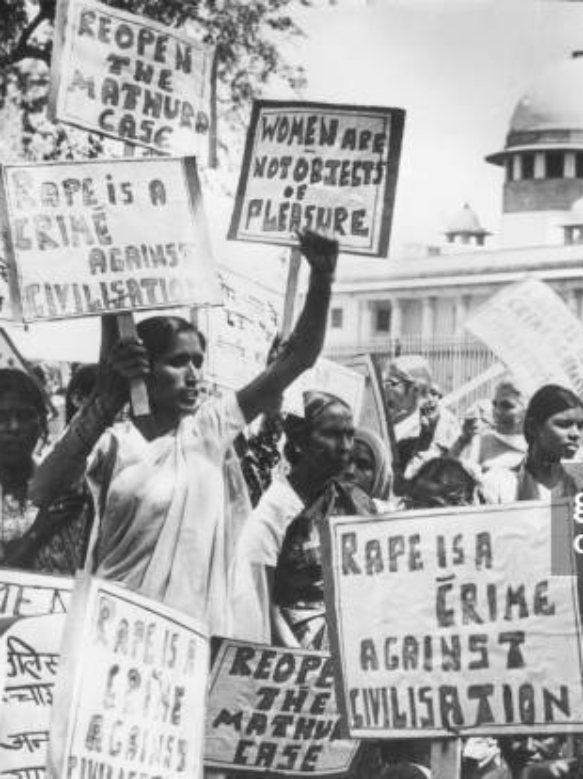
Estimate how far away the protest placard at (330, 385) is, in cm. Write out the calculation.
Endpoints: (285, 391), (364, 390)
Physical size ≈ 27.1 cm
Size in the image = √((364 − 285)² + (391 − 390)²) = 79 px
Focal length ≈ 2010 px
Depth = focal length × physical size ÷ size in the image = 2010 × 27.1 ÷ 79 = 689.5 cm
